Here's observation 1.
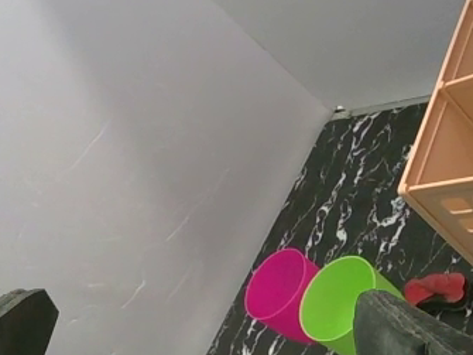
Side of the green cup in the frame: right.
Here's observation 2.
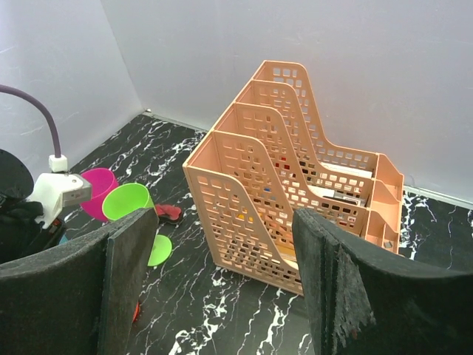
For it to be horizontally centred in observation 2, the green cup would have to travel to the right.
